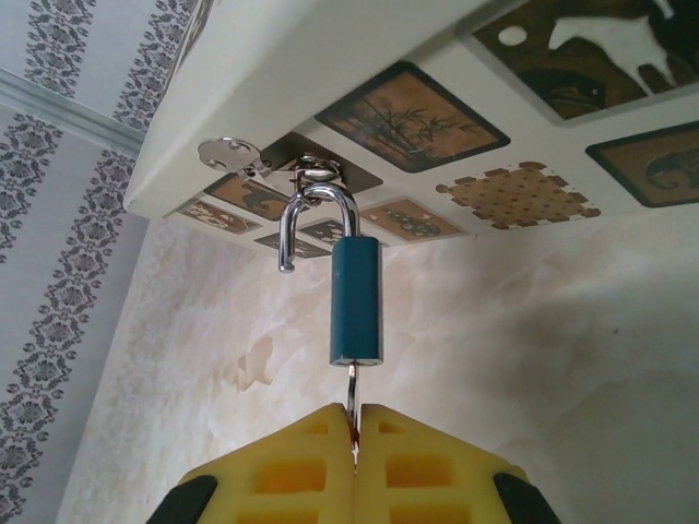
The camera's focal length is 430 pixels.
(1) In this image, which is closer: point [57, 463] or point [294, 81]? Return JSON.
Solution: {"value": "point [294, 81]"}
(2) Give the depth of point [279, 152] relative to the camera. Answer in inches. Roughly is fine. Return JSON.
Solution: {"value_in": 4}
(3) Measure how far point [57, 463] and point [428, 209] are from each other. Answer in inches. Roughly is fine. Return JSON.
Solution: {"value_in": 29}
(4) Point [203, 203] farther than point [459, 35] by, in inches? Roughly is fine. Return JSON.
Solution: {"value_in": 4}
